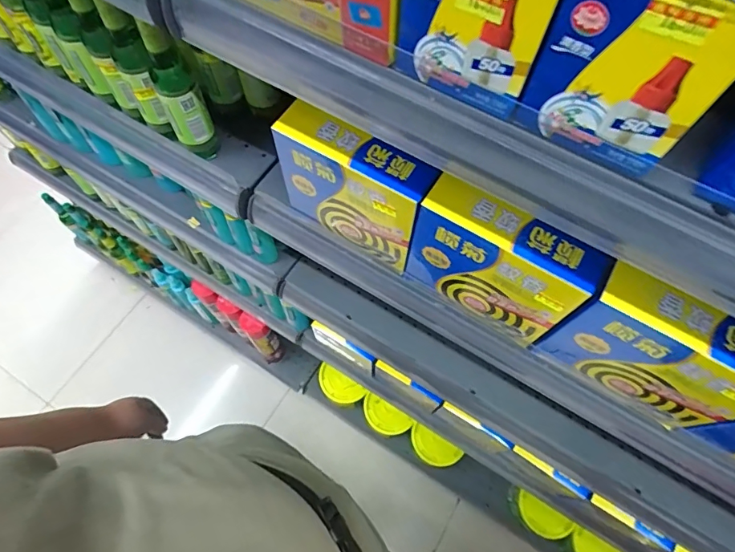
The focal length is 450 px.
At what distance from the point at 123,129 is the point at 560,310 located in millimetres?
501

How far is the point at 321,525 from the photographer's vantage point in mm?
339

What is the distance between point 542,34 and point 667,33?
0.043 meters

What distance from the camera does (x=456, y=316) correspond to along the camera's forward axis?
445mm

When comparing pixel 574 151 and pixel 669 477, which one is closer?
pixel 574 151

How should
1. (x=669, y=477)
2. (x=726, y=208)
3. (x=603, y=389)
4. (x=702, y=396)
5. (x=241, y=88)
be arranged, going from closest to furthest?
(x=726, y=208)
(x=702, y=396)
(x=603, y=389)
(x=241, y=88)
(x=669, y=477)

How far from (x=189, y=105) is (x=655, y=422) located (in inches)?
20.17

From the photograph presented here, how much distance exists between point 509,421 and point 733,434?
14.63 inches

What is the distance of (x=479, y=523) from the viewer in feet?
4.053

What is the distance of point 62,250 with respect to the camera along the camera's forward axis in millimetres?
1553

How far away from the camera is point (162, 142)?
19.72 inches

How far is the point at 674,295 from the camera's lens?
0.300 meters

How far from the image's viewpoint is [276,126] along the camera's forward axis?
1.184ft

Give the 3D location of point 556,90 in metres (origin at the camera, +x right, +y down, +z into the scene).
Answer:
(0.082, -0.081, 0.196)

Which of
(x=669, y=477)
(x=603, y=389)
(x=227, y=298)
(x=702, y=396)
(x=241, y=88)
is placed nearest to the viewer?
(x=702, y=396)

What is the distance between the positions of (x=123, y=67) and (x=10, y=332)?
147.9 cm

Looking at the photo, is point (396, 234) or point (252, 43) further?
point (396, 234)

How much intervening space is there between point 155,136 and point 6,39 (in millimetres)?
202

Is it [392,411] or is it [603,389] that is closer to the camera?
[603,389]

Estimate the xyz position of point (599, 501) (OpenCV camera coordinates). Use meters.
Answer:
(0.368, 0.357, 0.715)

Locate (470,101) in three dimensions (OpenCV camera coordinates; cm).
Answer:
(5.2, -8.8, 22.7)

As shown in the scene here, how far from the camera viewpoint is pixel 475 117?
0.232 m

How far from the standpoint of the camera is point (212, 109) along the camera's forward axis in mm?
513
